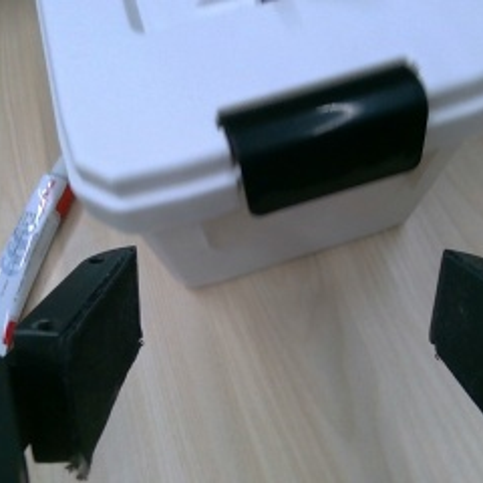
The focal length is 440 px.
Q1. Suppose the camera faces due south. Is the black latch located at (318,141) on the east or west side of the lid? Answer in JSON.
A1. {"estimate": "west"}

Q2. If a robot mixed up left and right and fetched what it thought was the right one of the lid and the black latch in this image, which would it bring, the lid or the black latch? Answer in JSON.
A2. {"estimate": "the lid"}

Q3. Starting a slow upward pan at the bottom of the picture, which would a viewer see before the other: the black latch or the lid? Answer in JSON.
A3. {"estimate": "the black latch"}

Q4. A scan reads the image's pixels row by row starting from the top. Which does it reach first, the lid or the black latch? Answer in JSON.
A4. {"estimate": "the lid"}

